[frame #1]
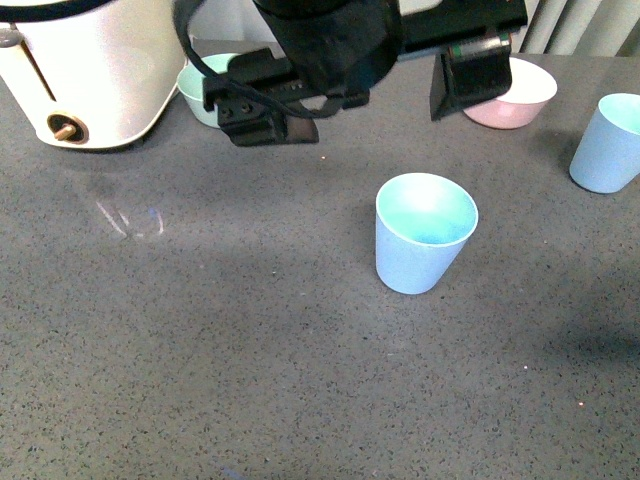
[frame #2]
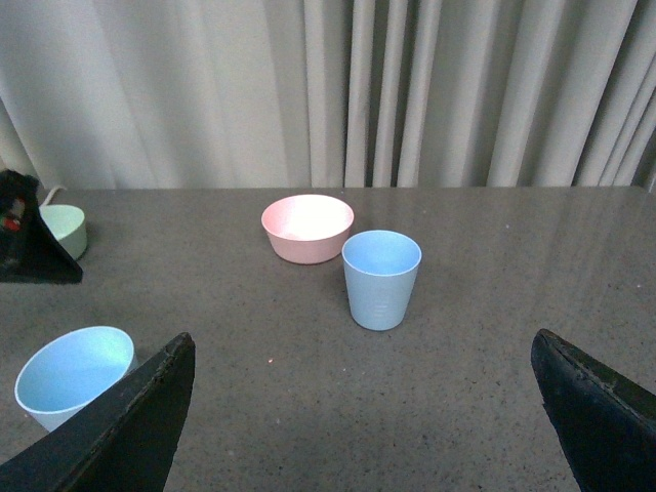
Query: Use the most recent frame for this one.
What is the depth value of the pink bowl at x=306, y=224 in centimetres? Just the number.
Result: 58.9
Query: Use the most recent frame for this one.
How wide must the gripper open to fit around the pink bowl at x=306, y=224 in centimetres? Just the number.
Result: 11.6
